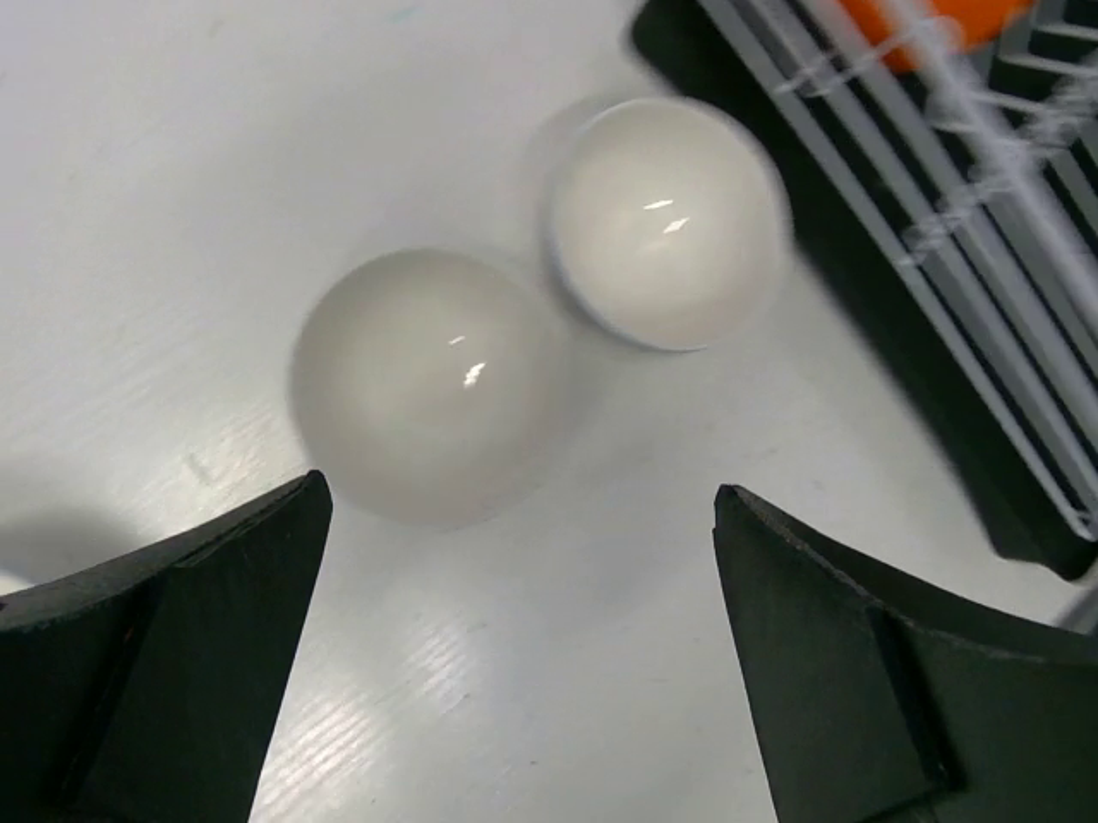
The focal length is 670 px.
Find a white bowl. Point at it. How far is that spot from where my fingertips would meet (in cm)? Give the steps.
Where the fingertips would meet: at (519, 495), depth ≈ 14.9 cm
White bowl: at (669, 210), depth ≈ 34.2 cm
Forward = object depth - fingertip depth = 34.2 - 14.9 = 19.3 cm
Right of the fingertips ≈ 6.9 cm
Down from the fingertips ≈ -12.3 cm
Straight-line distance = √(forward² + right² + down²) = √(19.3² + 6.9² + (-12.3)²) = 23.9 cm
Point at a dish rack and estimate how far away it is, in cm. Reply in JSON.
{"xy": [963, 158], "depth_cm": 34.8}
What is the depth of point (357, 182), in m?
0.328
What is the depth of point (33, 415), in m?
0.289
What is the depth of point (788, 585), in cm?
10.3
